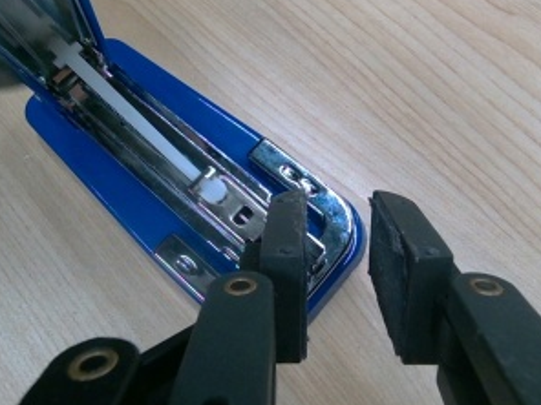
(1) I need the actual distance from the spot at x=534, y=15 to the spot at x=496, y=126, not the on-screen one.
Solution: 0.063 meters
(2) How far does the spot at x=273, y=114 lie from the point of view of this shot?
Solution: 0.160 meters
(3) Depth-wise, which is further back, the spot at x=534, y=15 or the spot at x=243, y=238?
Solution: the spot at x=534, y=15
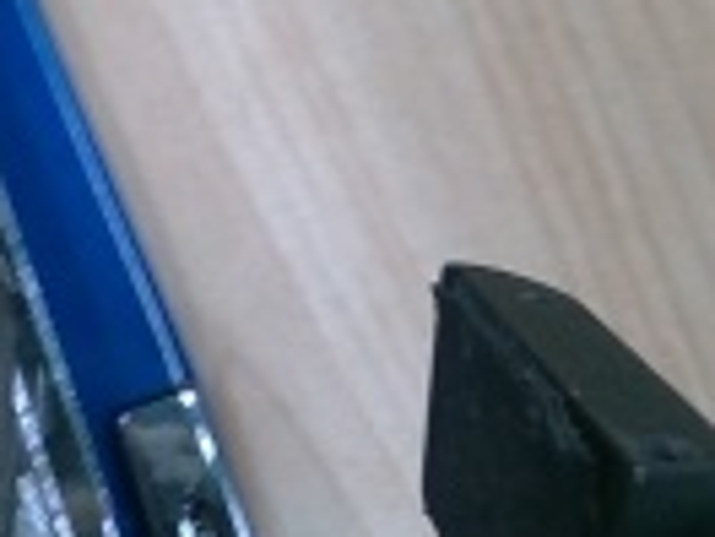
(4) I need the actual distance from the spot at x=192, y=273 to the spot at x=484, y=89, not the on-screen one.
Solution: 0.048 meters
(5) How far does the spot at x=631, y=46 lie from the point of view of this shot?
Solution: 0.174 meters
